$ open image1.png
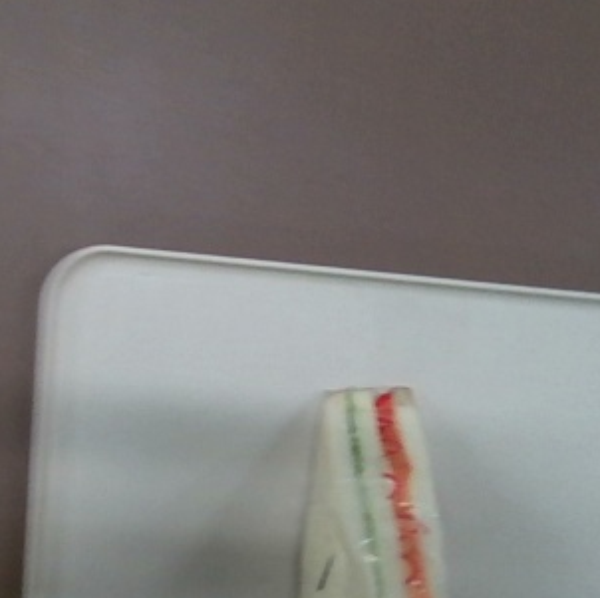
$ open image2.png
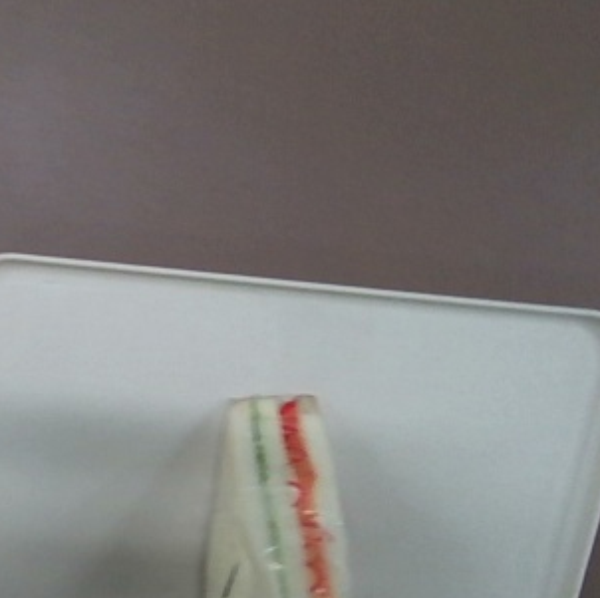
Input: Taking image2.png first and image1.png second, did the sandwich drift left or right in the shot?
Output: right
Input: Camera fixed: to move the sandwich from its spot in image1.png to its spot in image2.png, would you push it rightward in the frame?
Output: no
